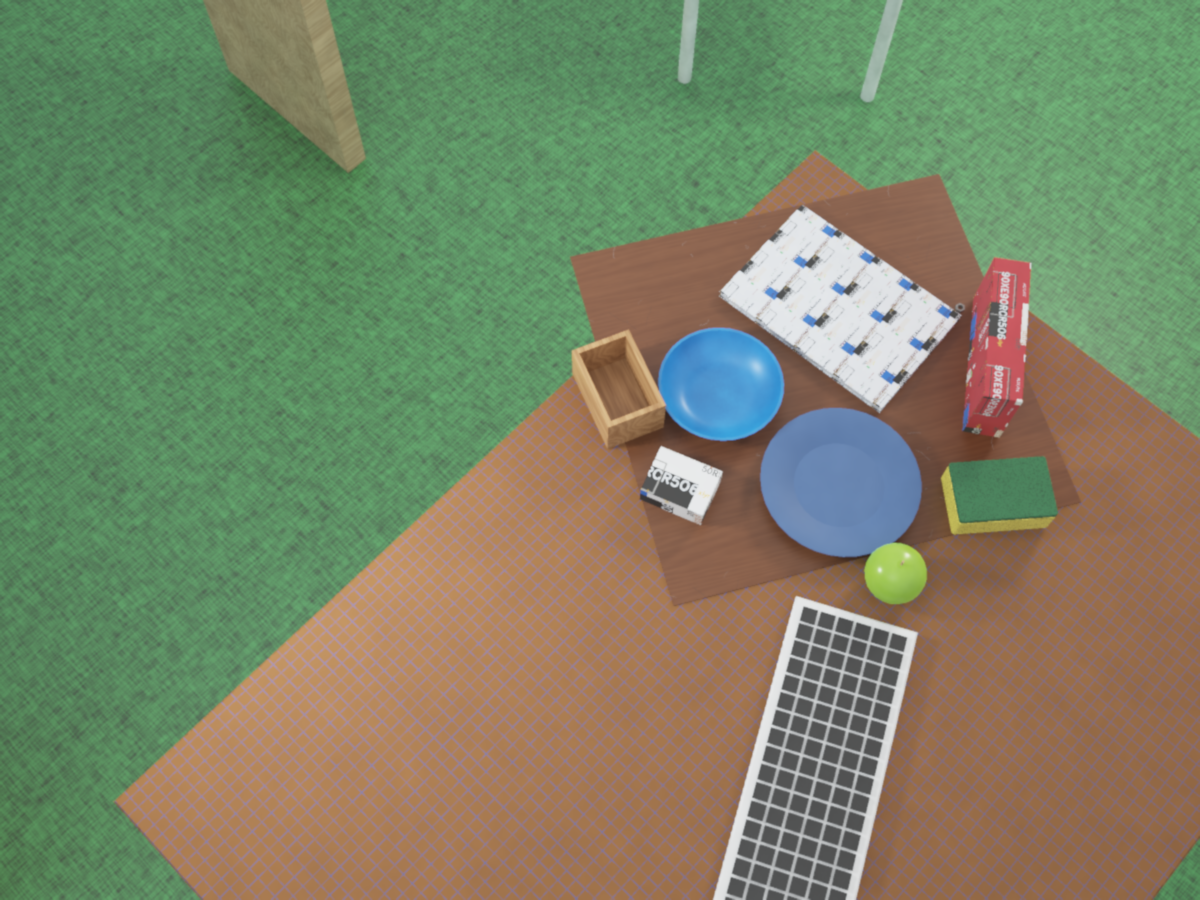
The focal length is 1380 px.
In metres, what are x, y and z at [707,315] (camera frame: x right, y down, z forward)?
(0.124, -0.155, 1.598)

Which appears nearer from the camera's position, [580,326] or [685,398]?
[685,398]

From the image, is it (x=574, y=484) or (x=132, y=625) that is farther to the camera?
(x=132, y=625)

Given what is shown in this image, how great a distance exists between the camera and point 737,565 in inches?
58.12

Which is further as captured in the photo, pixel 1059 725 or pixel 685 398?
pixel 685 398

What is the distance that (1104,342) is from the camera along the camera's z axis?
103.62 inches

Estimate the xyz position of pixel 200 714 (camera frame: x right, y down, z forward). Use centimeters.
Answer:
(-67.6, 44.7, 233.9)

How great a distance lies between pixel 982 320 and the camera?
1.531m

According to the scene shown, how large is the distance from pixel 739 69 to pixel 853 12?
0.957ft

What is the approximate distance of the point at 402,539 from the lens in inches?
58.57

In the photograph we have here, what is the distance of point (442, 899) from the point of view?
134.0 cm

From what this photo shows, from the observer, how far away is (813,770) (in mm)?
1375

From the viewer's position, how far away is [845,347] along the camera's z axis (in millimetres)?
1570

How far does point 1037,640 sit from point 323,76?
1674 millimetres

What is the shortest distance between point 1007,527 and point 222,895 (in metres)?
0.887

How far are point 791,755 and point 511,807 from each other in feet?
0.931

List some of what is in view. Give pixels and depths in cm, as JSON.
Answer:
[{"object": "box", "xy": [997, 348], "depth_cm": 147.9}, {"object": "bowl", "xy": [721, 384], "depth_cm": 155.8}]

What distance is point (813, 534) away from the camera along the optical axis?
1.478m
